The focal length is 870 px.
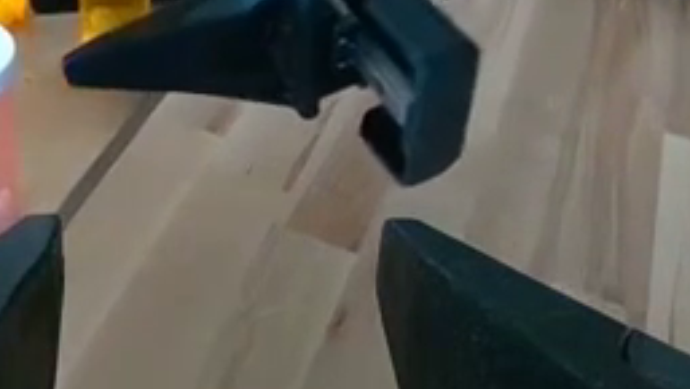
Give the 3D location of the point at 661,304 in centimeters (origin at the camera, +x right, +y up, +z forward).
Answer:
(14.5, -5.0, 45.7)

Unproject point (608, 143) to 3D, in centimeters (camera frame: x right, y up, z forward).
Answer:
(14.4, 3.1, 53.2)

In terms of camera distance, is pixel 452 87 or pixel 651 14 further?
pixel 651 14

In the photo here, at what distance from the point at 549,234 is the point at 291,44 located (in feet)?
0.80

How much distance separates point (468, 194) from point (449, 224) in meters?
0.03

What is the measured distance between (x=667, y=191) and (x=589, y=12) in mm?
166

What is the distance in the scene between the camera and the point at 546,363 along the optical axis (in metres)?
0.08

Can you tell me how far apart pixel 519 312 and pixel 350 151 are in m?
0.41

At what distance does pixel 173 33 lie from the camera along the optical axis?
0.26 meters

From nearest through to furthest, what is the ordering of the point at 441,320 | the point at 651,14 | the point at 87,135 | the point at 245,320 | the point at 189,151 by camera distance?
the point at 441,320 → the point at 87,135 → the point at 245,320 → the point at 189,151 → the point at 651,14

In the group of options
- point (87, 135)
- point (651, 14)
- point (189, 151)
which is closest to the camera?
point (87, 135)

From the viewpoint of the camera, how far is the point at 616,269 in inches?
18.42

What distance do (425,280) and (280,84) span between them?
0.641ft

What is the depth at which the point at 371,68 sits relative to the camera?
0.27 meters

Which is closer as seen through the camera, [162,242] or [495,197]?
[162,242]

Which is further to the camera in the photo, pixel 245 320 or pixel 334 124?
pixel 334 124

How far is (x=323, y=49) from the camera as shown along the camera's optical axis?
0.895ft

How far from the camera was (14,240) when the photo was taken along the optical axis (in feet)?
0.29

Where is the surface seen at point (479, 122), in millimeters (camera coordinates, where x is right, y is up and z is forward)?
(74, 43, 525)

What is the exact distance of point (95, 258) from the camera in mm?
405

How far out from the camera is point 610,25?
617 millimetres

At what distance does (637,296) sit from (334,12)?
258 millimetres

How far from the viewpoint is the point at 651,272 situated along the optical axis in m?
0.47
